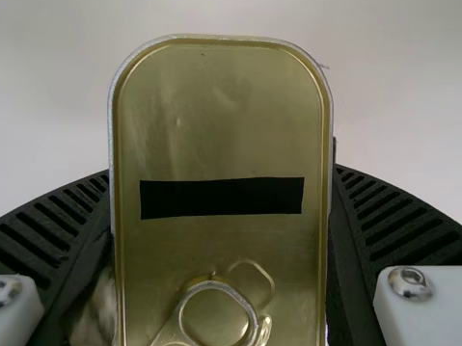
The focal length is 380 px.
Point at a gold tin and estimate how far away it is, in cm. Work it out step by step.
Position in the image: (225, 129)
Opposite edges: (111, 207), (330, 207)
Span in pixels = 330 − 111 = 219 px
Actual span ≈ 5.7 cm
Distance from the camera = focal length × actual span ÷ span in pixels = 380 × 5.7 ÷ 219 = 9.9 cm
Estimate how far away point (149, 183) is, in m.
0.097
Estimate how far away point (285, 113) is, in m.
0.101
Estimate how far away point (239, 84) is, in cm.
9.9
